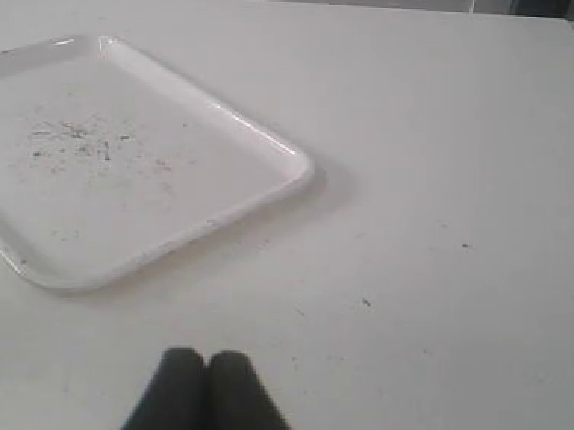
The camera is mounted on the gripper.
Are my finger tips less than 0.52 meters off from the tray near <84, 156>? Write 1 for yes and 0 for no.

1

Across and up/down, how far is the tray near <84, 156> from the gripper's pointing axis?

left: 0.071 meters / down: 0.059 meters

